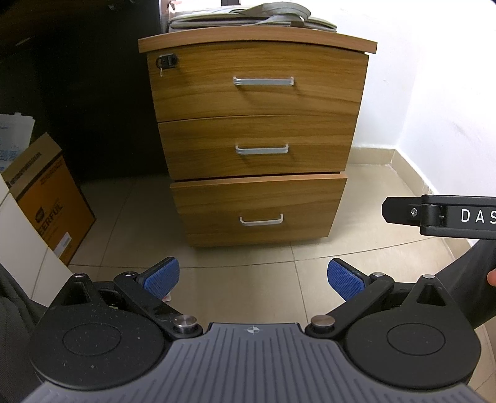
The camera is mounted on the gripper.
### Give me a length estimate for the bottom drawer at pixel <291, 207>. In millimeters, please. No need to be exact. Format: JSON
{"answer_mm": 393}

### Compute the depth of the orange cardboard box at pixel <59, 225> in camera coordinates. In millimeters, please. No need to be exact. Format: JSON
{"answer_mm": 553}

